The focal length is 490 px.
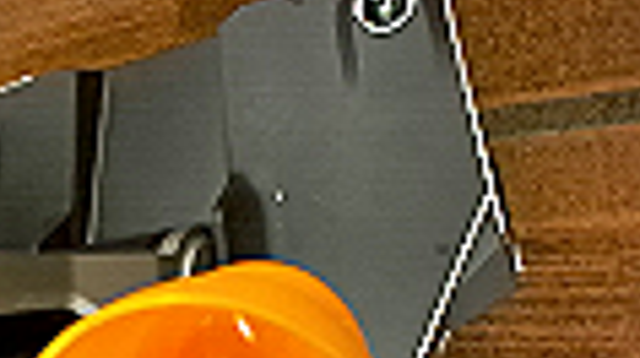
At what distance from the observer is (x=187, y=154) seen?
51.0cm

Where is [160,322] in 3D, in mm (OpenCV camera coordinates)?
(-44, 40, 132)

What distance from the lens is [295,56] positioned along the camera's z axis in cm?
47.7

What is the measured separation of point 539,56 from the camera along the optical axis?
65.6cm

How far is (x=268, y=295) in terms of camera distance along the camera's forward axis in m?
0.126

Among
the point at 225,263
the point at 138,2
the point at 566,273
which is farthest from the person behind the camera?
the point at 138,2

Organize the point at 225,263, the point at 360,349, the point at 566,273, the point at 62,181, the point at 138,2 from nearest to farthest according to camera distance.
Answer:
the point at 360,349, the point at 225,263, the point at 62,181, the point at 566,273, the point at 138,2

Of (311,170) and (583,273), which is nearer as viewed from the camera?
(311,170)

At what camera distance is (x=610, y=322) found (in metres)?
0.614

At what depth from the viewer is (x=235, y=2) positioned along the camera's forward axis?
0.788m

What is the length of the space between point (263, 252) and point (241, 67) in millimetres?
189

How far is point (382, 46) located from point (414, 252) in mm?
189

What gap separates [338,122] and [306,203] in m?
0.080

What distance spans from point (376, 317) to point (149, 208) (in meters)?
0.267

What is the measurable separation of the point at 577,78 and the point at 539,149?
0.101 meters

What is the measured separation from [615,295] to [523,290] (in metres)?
0.103

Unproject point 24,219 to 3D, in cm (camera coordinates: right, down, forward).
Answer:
(-33.0, 4.5, 52.7)

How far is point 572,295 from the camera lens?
629 millimetres

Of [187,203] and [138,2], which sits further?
[138,2]

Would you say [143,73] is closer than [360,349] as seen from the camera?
No

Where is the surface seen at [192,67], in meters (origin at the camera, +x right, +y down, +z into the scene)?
(-0.140, -0.122, 0.535)

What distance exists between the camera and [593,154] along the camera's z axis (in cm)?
63.3

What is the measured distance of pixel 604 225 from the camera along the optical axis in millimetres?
626
